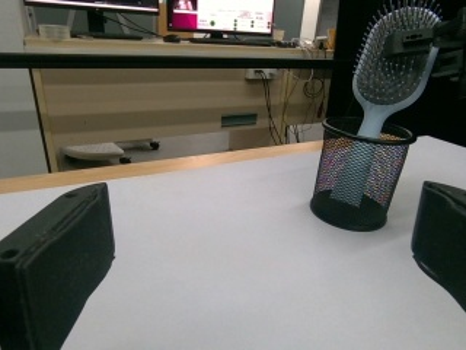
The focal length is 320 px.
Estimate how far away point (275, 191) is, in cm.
39.7
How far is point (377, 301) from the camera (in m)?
0.235
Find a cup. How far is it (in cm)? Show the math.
Position in the image: (361, 161)
Opposite edges: (319, 167), (396, 182)
Size in the image = sqrt((396 - 319)^2 + (182 - 167)^2) = 78 px
Physical size ≈ 7.5 cm
Depth = focal length * physical size / size in the image = 320 * 7.5 / 78 = 30.8 cm
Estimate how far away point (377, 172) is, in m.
0.298
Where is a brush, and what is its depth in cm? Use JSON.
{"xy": [391, 78], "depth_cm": 32.4}
